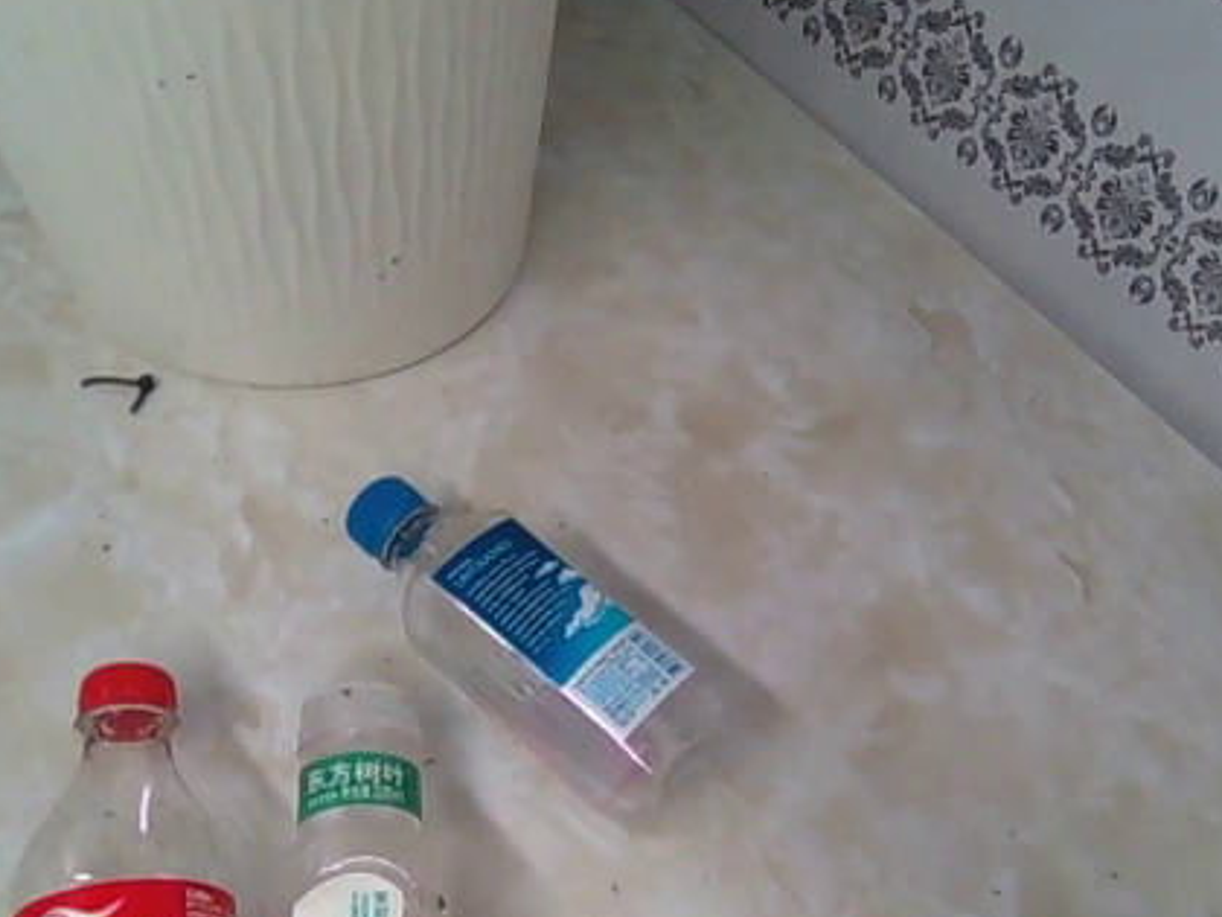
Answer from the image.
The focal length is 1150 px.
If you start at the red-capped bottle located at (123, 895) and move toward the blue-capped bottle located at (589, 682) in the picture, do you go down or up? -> up
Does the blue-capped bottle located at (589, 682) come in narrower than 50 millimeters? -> No
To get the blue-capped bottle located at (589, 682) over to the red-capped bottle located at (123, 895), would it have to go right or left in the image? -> left
